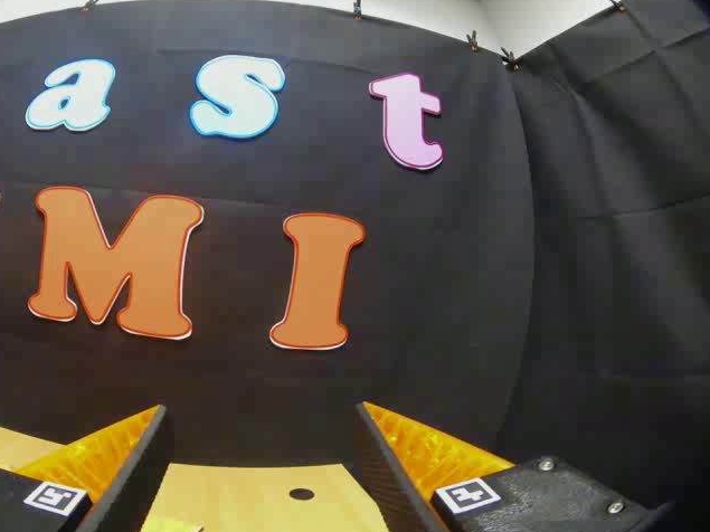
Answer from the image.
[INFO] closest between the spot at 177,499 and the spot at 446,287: The spot at 177,499
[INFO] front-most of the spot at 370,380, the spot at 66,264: The spot at 66,264
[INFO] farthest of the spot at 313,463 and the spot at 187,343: The spot at 313,463
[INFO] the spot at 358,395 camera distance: 0.72 m
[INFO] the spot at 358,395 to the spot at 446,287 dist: 0.32 m
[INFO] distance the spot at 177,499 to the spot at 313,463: 0.33 m
